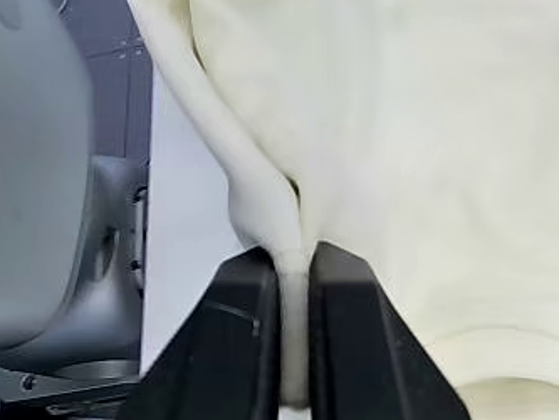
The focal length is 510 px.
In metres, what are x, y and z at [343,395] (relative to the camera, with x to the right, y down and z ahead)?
(0.008, 0.022, 0.060)

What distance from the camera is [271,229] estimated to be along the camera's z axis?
8.4 cm

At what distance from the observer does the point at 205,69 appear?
101mm

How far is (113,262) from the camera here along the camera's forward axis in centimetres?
27.1

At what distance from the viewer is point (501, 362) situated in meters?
0.172

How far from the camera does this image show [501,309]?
0.597 ft

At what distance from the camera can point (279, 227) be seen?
8.4 cm

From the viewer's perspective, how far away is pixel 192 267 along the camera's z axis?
24.3cm

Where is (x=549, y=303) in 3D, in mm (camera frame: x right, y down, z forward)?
(98, 34, 180)

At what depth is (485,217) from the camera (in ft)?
0.655

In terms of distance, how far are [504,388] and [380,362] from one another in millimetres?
134

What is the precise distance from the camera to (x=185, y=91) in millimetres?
99

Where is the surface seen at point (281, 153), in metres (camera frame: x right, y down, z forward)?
(0.000, -0.010, 0.093)
